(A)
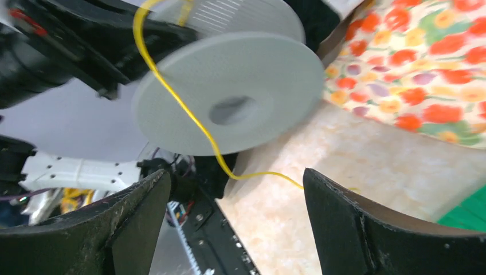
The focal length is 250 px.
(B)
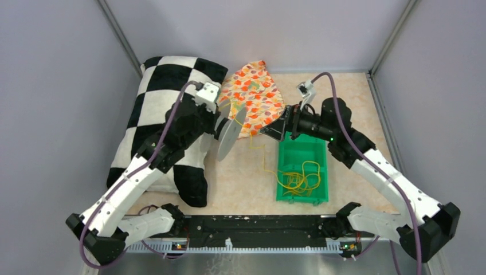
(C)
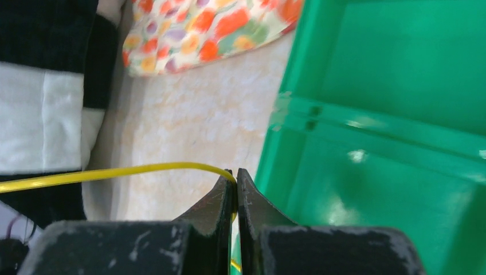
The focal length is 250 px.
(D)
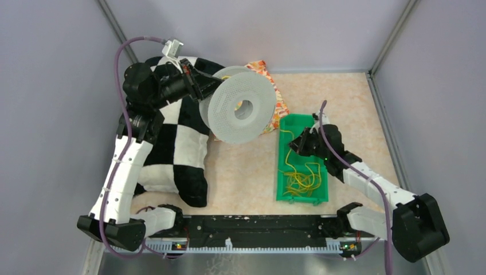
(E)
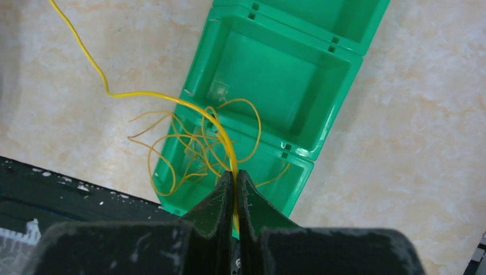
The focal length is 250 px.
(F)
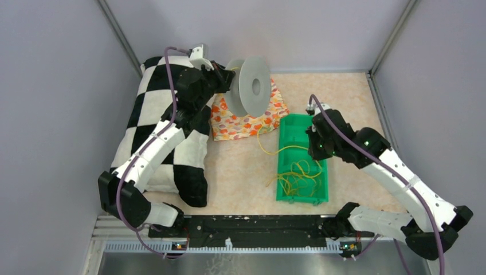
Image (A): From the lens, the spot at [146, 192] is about 11 cm away.
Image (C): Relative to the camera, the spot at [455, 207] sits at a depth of 17 cm.
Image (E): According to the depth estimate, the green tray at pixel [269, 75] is 34 cm from the camera.
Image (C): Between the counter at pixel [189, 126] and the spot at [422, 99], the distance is 25 cm.
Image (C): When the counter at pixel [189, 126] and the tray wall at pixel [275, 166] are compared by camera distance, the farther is the counter.
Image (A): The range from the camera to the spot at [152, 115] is 22 cm.
